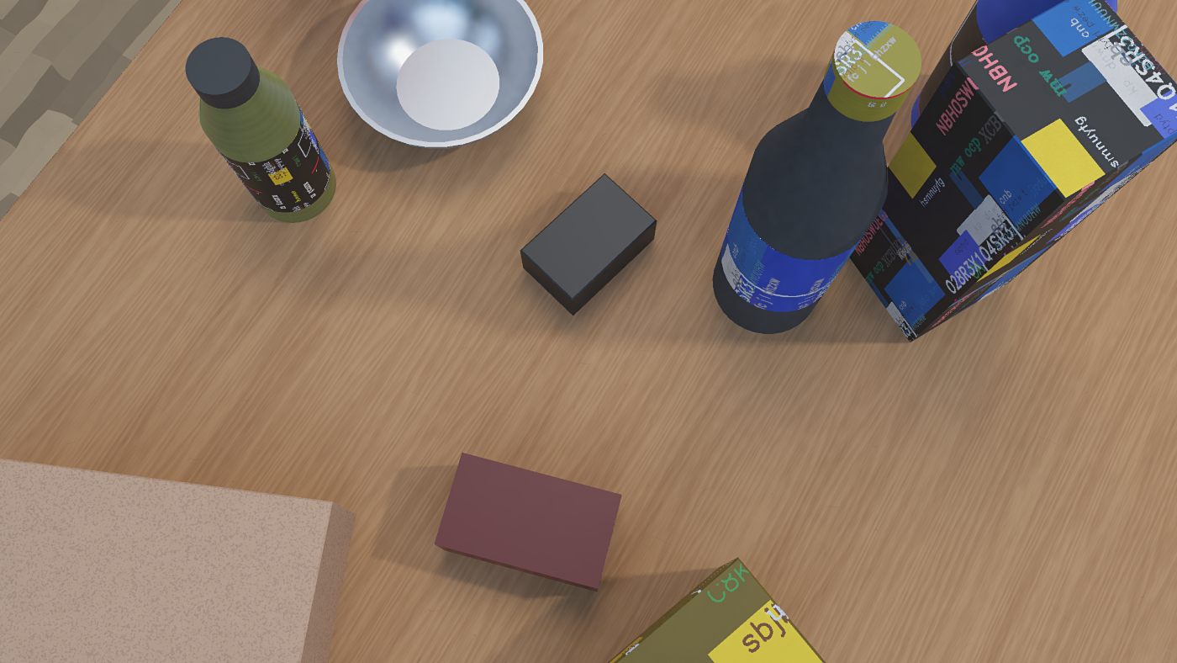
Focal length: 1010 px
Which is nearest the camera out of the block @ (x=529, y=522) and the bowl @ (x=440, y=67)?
The block
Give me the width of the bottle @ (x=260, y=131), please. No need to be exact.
5 cm
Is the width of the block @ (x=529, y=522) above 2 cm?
Yes
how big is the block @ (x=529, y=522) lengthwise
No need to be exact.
8 cm
